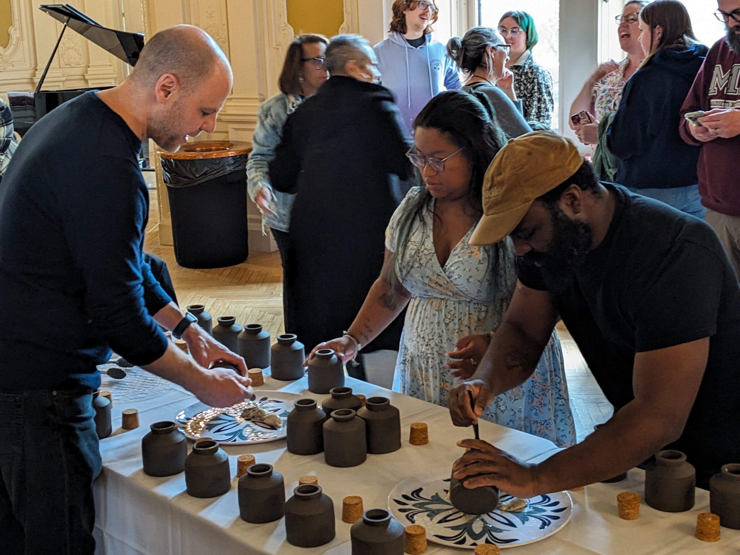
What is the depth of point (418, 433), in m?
1.883
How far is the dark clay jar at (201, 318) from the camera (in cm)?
261.7
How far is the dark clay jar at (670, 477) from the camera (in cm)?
152.1
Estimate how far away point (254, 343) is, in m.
2.451
